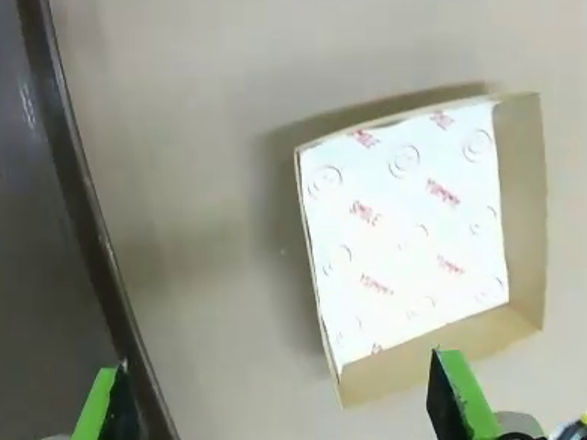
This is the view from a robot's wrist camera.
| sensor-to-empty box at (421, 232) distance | 28.7 cm. |
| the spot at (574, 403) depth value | 37.7 cm. |
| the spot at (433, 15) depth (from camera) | 25.2 cm. |
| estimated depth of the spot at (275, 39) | 23.7 cm. |
